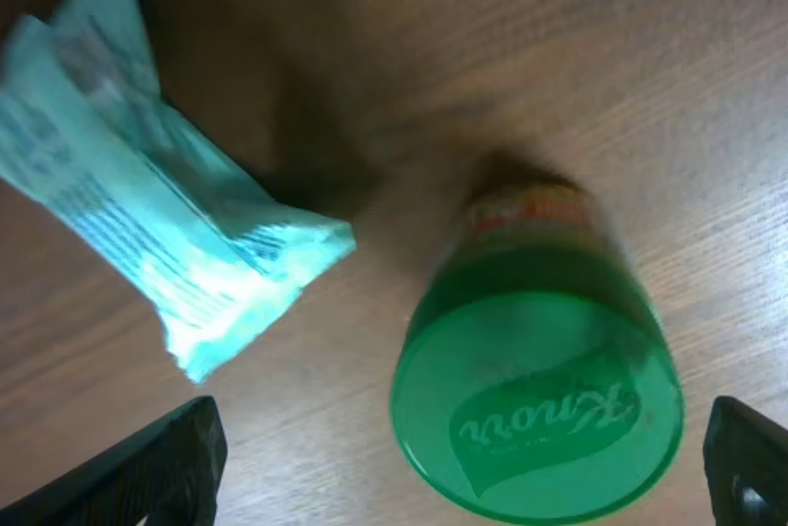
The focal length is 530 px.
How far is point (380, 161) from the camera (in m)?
0.189
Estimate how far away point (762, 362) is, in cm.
20.1
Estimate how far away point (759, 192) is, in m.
0.178
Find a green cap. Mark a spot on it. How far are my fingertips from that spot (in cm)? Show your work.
Where the fingertips would meet: at (465, 424), depth ≈ 9.5 cm
Green cap: at (539, 397), depth ≈ 11.7 cm
Forward = object depth - fingertip depth = 11.7 - 9.5 = 2.2 cm
Right of the fingertips ≈ 1.6 cm
Down from the fingertips ≈ 0.2 cm
Total distance = sqrt(forward^2 + right^2 + down^2) = sqrt(2.2^2 + 1.6^2 + 0.2^2) = 2.7 cm
